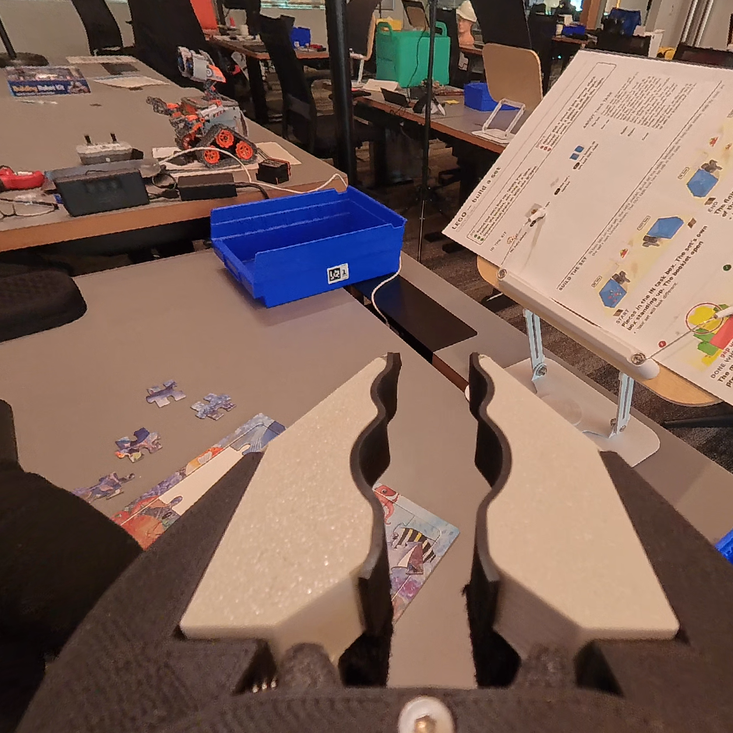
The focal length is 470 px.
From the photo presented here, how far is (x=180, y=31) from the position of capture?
442.8cm

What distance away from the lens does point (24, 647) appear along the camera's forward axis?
40.4 centimetres

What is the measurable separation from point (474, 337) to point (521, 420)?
0.667 m

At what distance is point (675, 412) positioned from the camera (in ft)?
5.406

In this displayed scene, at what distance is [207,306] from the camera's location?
0.849m

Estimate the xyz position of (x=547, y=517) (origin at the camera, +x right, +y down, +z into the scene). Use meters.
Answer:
(0.031, 0.026, 0.074)

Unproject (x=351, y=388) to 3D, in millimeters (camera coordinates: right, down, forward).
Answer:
(-2, 6, 116)

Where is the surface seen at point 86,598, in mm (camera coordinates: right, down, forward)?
(-204, 175, 372)

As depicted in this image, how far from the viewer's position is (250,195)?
1.015 metres

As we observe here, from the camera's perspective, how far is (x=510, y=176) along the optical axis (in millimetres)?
599

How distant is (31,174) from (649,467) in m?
1.203

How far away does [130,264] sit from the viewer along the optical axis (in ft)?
3.299

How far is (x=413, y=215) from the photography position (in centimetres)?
333.4

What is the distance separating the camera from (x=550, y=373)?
0.655 metres

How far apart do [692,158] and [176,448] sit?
642 millimetres
